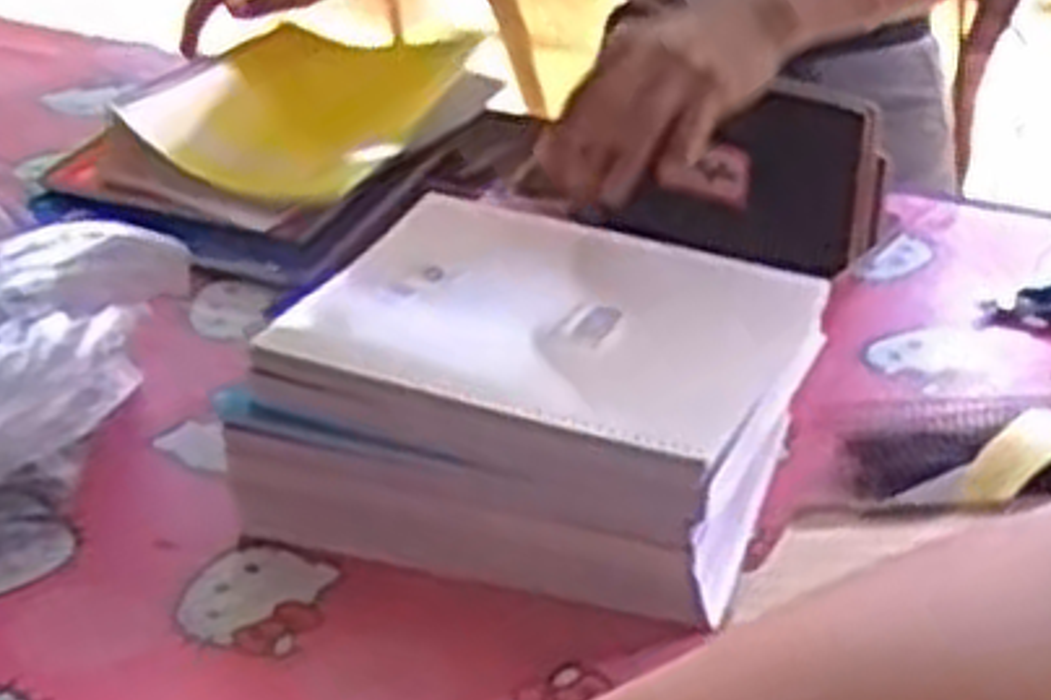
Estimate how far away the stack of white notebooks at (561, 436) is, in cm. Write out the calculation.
Opposite edges: (252, 341), (776, 467)
Actual size ≈ 29.1 cm
Size in pixels = √((776 - 252)² + (467 - 341)²) = 539 px
Focal length ≈ 1790 px
Depth = focal length · actual size / size in pixels = 1790 · 29.1 / 539 = 96.6 cm
